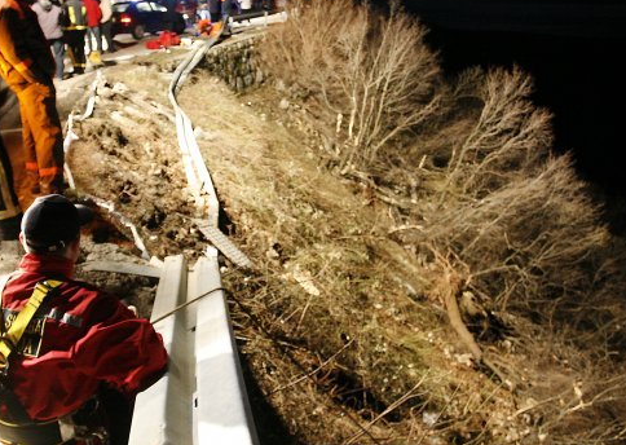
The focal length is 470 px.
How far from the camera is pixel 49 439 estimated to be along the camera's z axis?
6.89 ft

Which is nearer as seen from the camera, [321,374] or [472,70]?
[321,374]

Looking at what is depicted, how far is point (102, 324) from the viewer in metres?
1.94

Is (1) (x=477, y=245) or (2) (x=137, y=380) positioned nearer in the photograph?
(2) (x=137, y=380)

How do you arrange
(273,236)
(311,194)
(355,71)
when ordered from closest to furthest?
(273,236), (311,194), (355,71)

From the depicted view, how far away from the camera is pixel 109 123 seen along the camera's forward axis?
8413mm

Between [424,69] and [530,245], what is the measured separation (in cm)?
1288

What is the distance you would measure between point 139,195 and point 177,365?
439cm

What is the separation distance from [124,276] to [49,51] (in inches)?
104

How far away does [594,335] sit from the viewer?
22559 millimetres

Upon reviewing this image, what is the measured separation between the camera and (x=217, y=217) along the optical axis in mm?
6728

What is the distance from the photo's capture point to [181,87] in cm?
1555

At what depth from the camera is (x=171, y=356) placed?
2641 millimetres

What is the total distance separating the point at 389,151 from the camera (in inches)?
1037

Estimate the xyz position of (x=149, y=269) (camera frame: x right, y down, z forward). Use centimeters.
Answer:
(-144, 41, 402)

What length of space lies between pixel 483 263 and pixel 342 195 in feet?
23.4

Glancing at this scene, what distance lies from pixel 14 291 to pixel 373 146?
22.9 metres

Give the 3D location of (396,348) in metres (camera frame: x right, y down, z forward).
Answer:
(1.83, 2.84, 10.97)

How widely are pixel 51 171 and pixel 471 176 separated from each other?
924 inches

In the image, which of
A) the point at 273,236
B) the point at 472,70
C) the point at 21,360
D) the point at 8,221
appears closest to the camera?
the point at 21,360

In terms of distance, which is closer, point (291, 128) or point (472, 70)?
point (291, 128)

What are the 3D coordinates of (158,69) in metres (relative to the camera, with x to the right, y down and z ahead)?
(-4.83, -4.77, 14.29)

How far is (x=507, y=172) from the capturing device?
27.7 m
